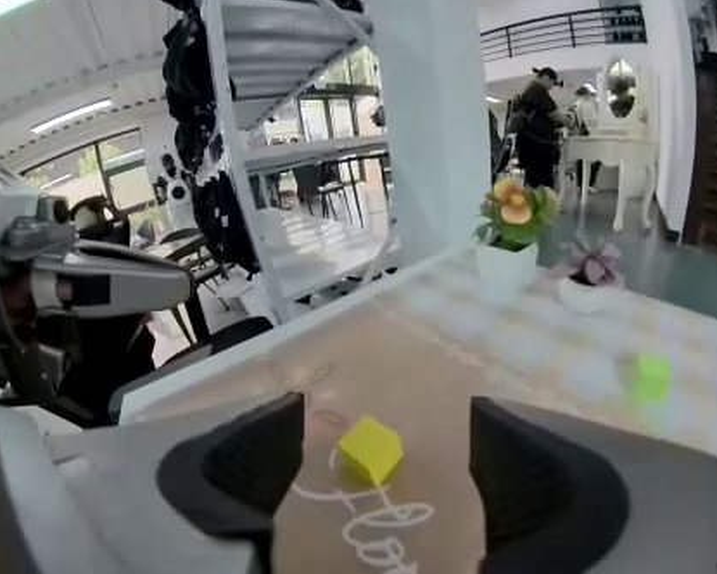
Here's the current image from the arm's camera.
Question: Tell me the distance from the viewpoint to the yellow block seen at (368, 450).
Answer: 0.154m

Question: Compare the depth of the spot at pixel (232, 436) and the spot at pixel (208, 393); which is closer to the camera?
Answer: the spot at pixel (232, 436)

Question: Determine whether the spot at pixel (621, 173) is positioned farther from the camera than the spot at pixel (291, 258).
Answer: yes

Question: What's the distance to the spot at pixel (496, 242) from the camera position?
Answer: 0.302m

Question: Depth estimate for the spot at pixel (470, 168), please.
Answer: 0.658m

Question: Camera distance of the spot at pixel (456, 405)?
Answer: 0.197m

